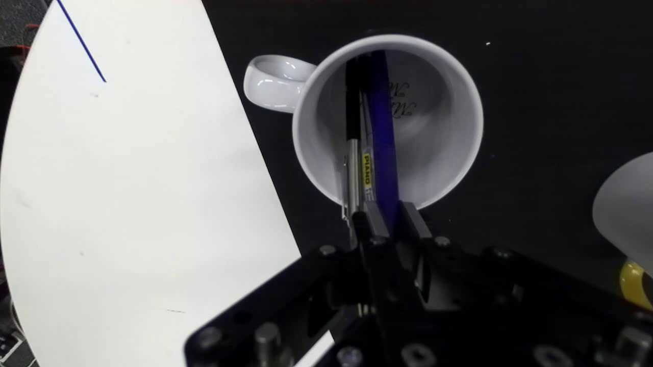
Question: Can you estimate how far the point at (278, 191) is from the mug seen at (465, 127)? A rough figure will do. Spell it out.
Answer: seven inches

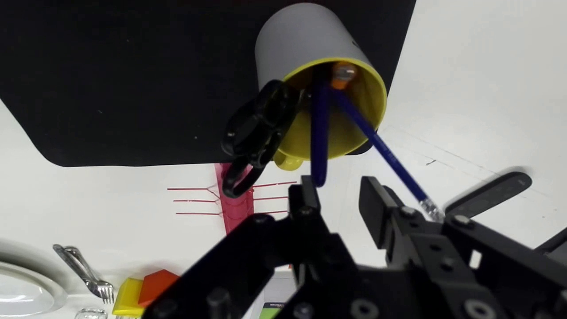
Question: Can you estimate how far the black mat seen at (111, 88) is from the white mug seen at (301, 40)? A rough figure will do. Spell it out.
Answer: eight inches

